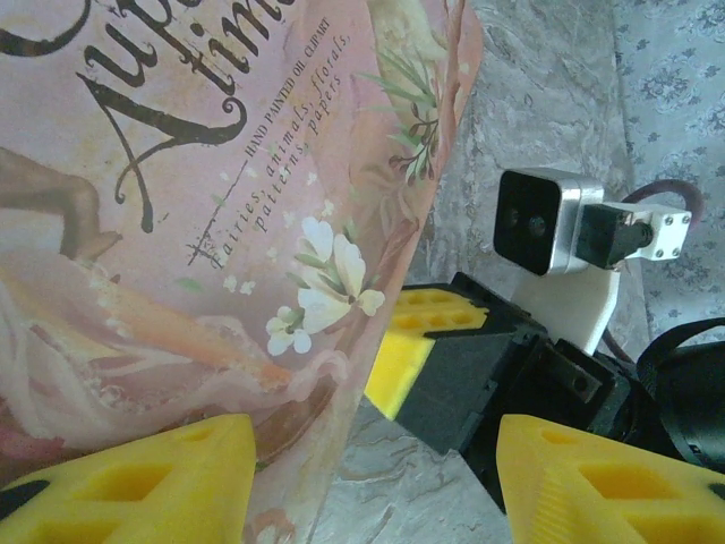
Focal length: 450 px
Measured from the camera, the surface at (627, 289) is 50 centimeters away.
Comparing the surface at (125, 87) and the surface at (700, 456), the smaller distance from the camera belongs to the surface at (125, 87).
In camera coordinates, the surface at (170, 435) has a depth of 8 centimeters.
